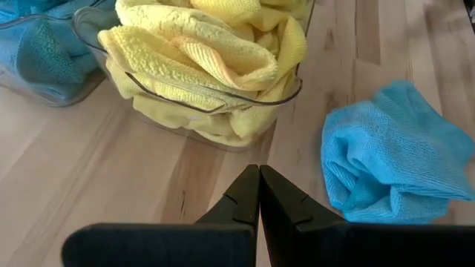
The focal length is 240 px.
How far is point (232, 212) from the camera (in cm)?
6.4
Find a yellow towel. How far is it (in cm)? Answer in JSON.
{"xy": [183, 49], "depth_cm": 13.9}
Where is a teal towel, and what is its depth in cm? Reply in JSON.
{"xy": [396, 152], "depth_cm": 21.4}
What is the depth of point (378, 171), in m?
0.213
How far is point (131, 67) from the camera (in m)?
0.129
